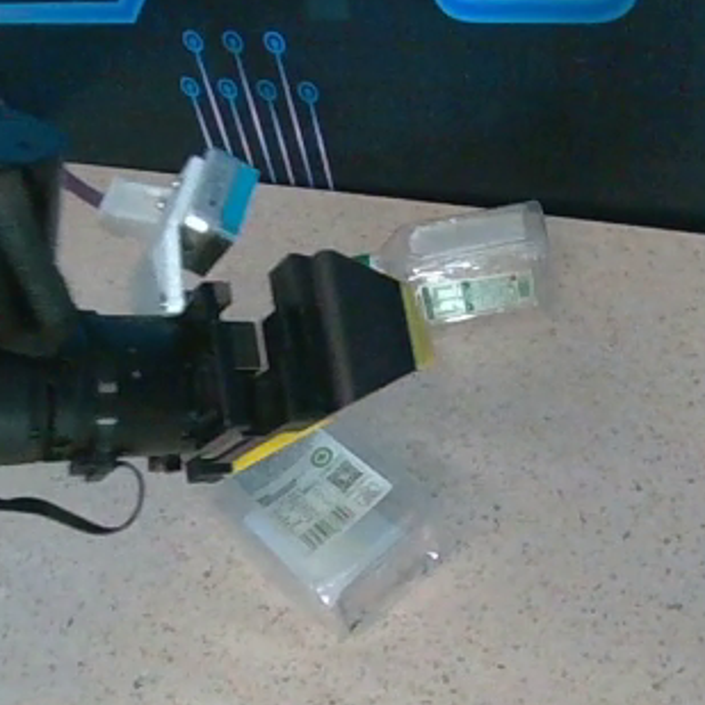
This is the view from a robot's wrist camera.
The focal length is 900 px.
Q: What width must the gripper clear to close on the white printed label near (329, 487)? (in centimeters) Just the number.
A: 5.5
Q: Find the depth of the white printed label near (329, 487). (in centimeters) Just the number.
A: 47.6
